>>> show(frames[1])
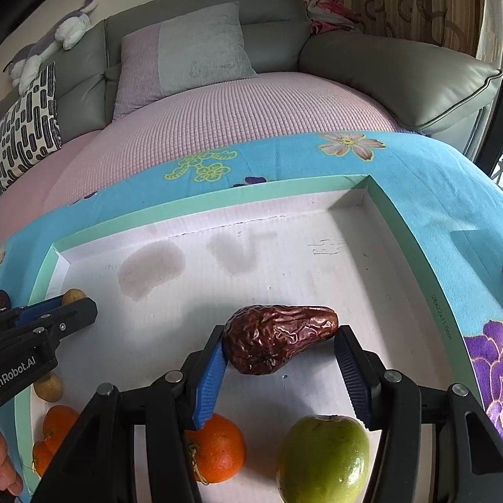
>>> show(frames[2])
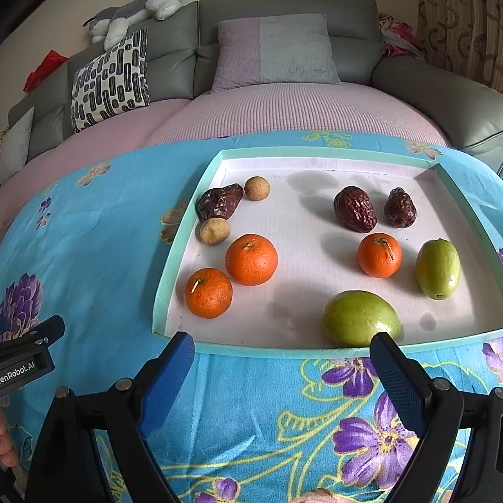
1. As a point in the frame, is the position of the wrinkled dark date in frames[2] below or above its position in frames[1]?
above
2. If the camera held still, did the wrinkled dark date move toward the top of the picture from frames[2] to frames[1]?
no
